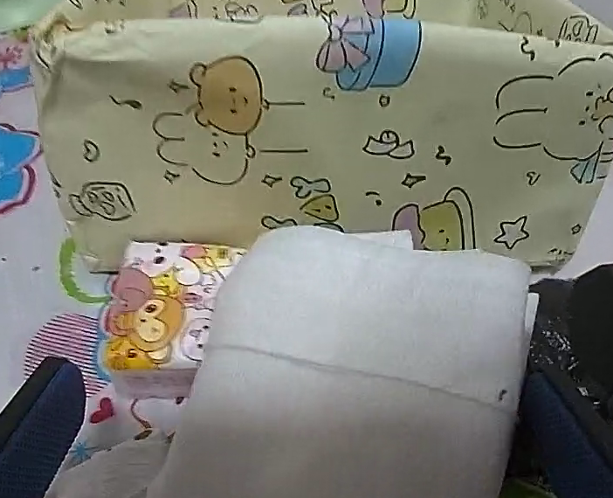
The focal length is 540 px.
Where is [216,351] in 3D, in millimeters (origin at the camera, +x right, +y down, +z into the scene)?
(-19, 22, 110)

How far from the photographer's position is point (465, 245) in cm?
18.7

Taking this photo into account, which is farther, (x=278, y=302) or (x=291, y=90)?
(x=291, y=90)

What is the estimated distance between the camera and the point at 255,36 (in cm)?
13.0

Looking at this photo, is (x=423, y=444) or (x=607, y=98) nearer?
(x=423, y=444)

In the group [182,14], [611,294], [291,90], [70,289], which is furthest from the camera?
[182,14]

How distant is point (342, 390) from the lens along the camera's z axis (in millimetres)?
98

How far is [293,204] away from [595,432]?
0.383 feet

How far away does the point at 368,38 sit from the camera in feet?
0.437

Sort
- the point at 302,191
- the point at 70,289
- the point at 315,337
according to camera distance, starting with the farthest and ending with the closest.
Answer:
the point at 70,289, the point at 302,191, the point at 315,337

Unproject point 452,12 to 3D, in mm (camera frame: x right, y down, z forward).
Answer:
(80, -127, 264)

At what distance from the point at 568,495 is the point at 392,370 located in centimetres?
4.1

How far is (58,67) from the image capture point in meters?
0.129

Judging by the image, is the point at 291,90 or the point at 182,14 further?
the point at 182,14

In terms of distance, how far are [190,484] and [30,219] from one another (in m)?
0.164

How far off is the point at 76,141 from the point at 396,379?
4.48 inches

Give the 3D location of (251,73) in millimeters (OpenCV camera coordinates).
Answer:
(-15, -46, 136)

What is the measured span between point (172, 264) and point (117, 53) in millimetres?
69

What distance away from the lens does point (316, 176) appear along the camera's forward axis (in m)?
0.162

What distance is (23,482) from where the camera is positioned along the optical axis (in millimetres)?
80

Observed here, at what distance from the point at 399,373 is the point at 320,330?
0.017 m

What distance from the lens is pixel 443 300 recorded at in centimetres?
10.4

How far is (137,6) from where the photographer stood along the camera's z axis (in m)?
0.216
